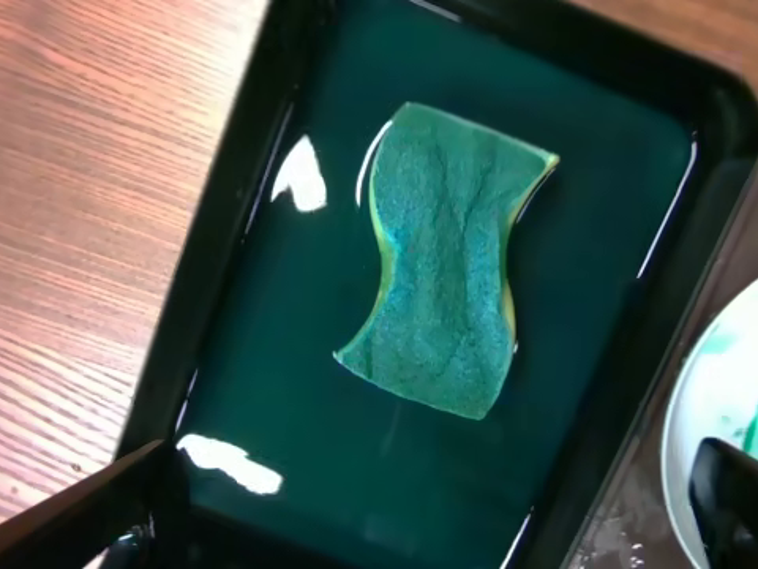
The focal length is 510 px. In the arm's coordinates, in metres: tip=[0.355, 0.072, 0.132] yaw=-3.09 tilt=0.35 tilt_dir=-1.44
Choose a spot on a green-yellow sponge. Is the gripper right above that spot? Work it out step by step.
Green-yellow sponge: pixel (458, 174)
Spot straight below the gripper: (446, 341)
Offset right in the image ≈ 0.004 m
Offset up in the image ≈ 0.065 m
Image right, in the arm's axes = (cos(yaw), sin(yaw)) = (cos(-3.09), sin(-3.09)) = (-0.999, -0.052)
Image up, in the arm's axes = (-sin(yaw), cos(yaw)) = (0.052, -0.999)
Move = offset right * image right + offset up * image up = 0.004 * (-0.999, -0.052) + 0.065 * (0.052, -0.999) = (-0.001, -0.065) m
Goal = tip + move = (0.355, 0.072) + (-0.001, -0.065) = (0.354, 0.007) m
Length of the move = sqrt((-0.001)^2 + (-0.065)^2) = 0.065 m
Lined up (within 0.02 m)? 0.065 >= 0.02, so no
